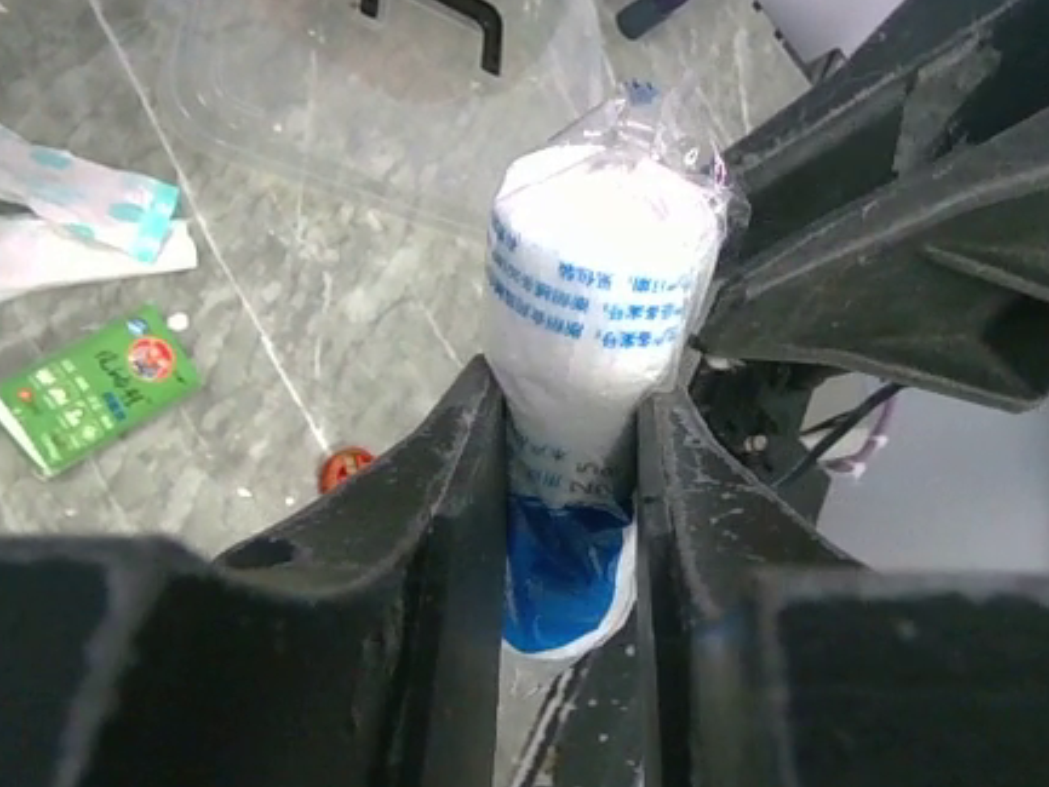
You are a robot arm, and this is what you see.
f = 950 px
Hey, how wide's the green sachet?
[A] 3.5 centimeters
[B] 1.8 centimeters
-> A
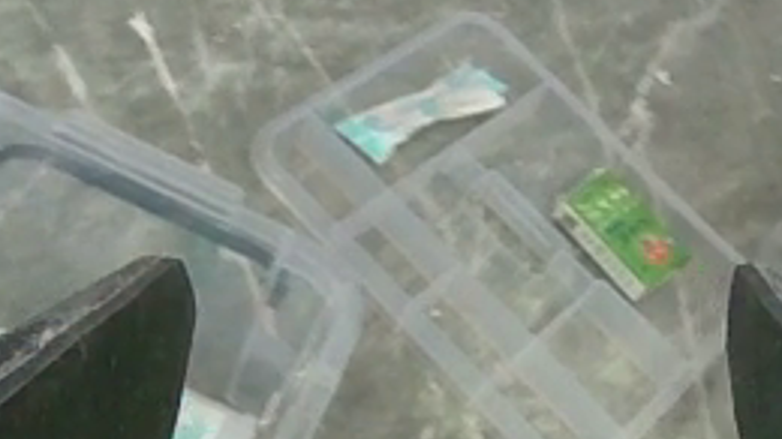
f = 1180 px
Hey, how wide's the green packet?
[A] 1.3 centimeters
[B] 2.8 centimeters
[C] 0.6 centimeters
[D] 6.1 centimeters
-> D
